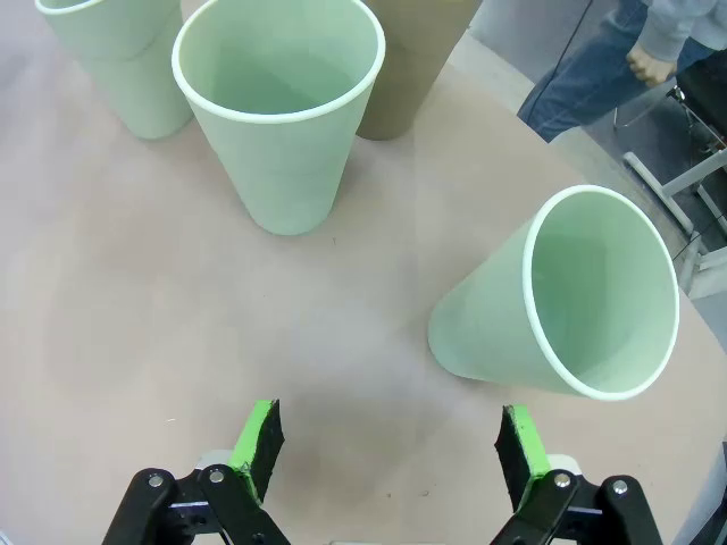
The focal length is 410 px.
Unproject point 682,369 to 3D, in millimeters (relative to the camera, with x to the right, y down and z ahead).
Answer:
(327, 85, 319)

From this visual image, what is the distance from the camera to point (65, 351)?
0.252 metres

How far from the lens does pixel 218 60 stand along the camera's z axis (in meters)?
0.172

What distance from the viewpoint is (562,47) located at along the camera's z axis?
5.355 ft

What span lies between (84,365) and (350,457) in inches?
8.29

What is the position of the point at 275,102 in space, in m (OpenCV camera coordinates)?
(-0.055, -0.117, 0.236)

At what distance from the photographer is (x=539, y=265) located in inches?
8.59

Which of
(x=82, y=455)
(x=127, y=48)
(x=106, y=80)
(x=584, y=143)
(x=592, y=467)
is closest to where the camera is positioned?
(x=127, y=48)

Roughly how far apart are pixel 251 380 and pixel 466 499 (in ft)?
0.597

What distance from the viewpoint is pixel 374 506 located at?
0.863ft

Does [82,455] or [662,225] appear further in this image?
[662,225]

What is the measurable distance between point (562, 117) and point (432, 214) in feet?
2.826

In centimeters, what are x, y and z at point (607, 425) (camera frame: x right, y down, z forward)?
(21.4, 12.1, 29.7)

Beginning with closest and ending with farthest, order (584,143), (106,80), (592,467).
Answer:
(106,80), (592,467), (584,143)

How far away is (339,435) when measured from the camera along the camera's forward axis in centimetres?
27.0

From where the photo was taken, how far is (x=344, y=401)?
27.5cm

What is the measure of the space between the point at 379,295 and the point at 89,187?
10.07 inches

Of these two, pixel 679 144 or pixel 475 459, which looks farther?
pixel 679 144

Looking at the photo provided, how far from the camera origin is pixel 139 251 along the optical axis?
0.275 meters

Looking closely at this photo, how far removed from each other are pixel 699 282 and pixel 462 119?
1.812 metres

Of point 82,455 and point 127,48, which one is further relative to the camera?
point 82,455

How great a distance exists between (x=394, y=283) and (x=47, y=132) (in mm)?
351

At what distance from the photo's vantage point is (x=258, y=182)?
0.629ft
